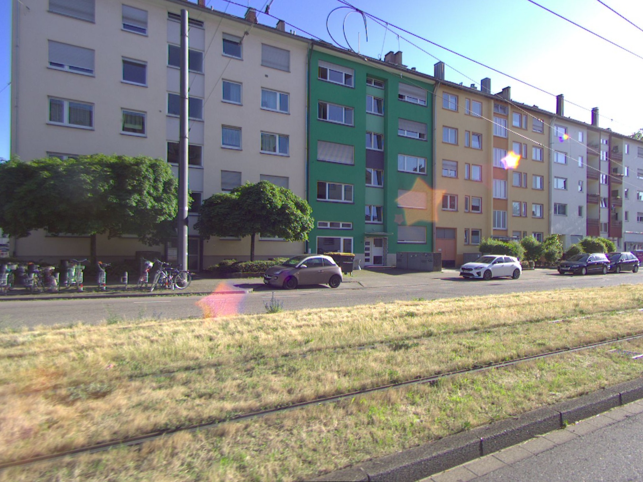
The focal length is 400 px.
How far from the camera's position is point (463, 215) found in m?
35.4

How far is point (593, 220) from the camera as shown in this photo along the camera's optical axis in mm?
45815

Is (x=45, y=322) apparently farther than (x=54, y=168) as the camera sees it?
No

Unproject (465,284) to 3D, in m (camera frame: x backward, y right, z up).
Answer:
(-17.95, 6.67, -1.94)

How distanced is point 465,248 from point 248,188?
22.7 m

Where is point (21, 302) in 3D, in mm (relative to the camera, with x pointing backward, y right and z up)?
(-11903, -8658, -1717)

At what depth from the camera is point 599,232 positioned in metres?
46.4

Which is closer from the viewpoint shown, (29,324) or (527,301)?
(29,324)

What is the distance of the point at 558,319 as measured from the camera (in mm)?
7103

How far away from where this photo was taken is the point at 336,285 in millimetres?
18445

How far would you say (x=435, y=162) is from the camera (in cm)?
3387

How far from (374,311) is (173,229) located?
14.9 meters

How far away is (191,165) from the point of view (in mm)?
24603

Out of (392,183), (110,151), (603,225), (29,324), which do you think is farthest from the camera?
(603,225)

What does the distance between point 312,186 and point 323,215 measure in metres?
2.13

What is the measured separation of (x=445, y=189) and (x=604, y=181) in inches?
1069

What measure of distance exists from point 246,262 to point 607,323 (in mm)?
16920

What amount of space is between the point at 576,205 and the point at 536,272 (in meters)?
23.1

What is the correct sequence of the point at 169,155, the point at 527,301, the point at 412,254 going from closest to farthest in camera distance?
1. the point at 527,301
2. the point at 169,155
3. the point at 412,254

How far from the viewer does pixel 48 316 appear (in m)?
9.21

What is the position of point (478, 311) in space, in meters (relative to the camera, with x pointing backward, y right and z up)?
(-8.03, 3.25, -1.40)

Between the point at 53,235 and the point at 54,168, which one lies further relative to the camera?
the point at 53,235

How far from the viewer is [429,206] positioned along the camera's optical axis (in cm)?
3350
